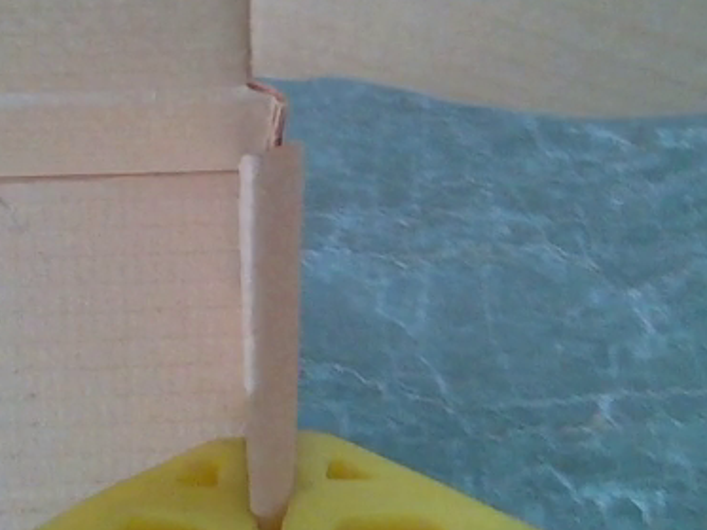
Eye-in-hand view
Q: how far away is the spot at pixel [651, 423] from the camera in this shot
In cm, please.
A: 26.0
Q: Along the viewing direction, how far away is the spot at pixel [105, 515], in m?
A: 0.072
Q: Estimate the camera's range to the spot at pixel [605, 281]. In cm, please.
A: 28.8
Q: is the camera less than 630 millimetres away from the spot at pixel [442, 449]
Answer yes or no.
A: yes
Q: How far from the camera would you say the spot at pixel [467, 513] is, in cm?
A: 7.5
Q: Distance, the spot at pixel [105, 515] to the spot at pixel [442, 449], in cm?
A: 19.8
